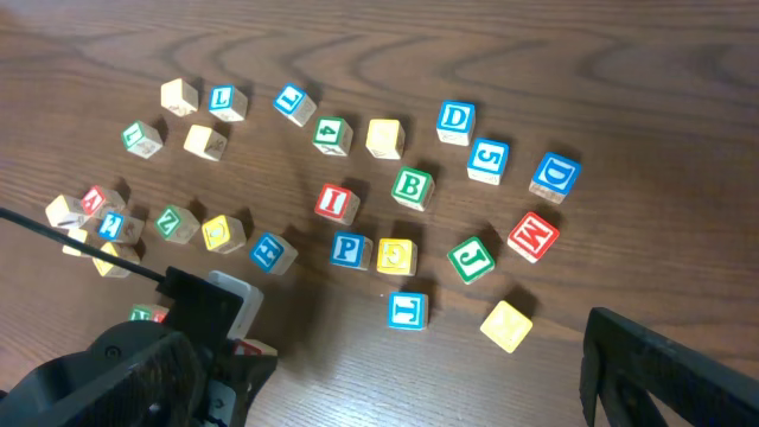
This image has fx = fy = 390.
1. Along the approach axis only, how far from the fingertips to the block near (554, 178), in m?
0.233 m
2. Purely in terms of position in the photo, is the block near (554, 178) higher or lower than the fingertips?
higher
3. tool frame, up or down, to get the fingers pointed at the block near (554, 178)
down
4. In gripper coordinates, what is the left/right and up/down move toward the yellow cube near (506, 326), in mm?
right by 103 mm, down by 139 mm
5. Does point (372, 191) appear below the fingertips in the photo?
no
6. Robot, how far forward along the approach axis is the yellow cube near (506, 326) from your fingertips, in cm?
16.9 cm
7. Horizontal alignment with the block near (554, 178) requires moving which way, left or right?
right
